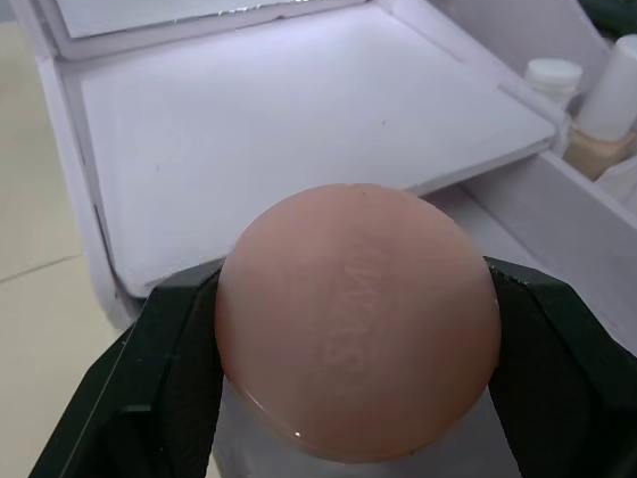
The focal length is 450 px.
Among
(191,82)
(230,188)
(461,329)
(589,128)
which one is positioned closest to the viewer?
(461,329)

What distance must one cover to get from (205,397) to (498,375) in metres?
0.057

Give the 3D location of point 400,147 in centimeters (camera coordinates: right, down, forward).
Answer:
(2.9, -3.2, 15.9)

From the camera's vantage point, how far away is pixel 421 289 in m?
0.087

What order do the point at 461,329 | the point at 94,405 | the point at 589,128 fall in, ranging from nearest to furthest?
the point at 94,405 → the point at 461,329 → the point at 589,128

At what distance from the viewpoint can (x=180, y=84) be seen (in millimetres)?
187

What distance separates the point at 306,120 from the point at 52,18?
0.110 m

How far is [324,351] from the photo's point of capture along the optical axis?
3.19 inches

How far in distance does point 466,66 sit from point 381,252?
143 mm

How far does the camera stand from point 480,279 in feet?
0.297

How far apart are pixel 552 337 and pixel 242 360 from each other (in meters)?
0.053

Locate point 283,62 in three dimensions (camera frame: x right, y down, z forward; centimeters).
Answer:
(-1.6, -7.9, 20.0)

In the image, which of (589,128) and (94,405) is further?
(589,128)

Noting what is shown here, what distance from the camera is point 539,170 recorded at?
169 mm

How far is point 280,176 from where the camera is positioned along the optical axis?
0.148 metres

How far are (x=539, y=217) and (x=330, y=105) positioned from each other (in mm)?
93

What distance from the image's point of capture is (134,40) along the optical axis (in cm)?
19.9

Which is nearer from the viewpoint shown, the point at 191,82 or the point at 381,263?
the point at 381,263

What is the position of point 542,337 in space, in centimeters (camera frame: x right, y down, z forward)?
(3.6, 1.6, 7.3)

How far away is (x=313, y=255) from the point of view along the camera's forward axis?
0.089 meters

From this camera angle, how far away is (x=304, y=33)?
217mm
